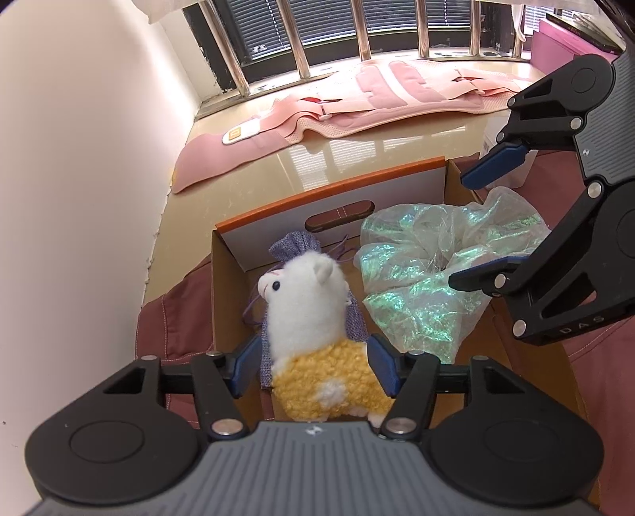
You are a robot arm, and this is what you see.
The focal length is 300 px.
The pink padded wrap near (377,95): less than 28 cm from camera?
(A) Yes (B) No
B
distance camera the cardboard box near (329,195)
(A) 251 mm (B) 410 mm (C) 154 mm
A
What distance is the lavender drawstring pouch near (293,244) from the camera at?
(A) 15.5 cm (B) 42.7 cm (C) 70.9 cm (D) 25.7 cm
D
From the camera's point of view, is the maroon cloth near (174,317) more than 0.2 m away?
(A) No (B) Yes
B
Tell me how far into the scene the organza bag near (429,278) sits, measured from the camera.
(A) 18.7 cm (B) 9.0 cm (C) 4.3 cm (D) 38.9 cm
A
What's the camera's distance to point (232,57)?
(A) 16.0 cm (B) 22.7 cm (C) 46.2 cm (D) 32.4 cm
C
